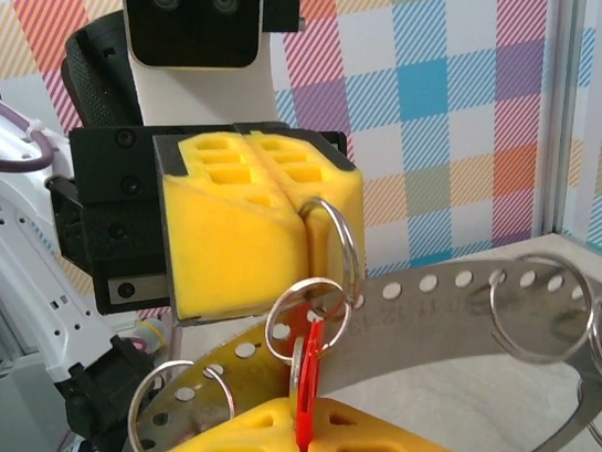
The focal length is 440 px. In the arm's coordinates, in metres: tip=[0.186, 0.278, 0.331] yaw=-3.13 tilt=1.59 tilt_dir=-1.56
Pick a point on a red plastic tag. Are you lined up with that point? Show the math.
Red plastic tag: at (304, 409)
Spot straight below the gripper: (304, 424)
Offset right in the image: about 0.002 m
Offset up in the image: about -0.012 m (measured parallel to the ground, though from here the point appears above the landing spot)
Image right, in the arm's axes = (cos(yaw), sin(yaw)) = (cos(-3.13), sin(-3.13)) = (-1.000, -0.012)
Image up, in the arm's axes = (-sin(yaw), cos(yaw)) = (0.012, -1.000)
Move = offset right * image right + offset up * image up = 0.002 * (-1.000, -0.012) + (-0.012) * (0.012, -1.000) = (-0.002, 0.012) m
New position = tip + move = (0.186, 0.278) + (-0.002, 0.012) = (0.184, 0.290) m
Distance to move = sqrt((-0.002)^2 + 0.012^2) = 0.012 m
Lined up (within 0.02 m)? 0.012 < 0.02, so yes
